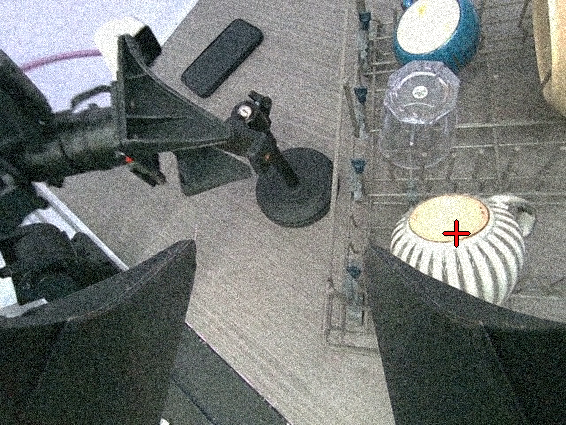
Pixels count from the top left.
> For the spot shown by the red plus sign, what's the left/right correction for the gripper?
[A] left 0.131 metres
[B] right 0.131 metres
[B]
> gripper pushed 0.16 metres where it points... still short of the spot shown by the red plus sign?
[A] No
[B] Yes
[A]
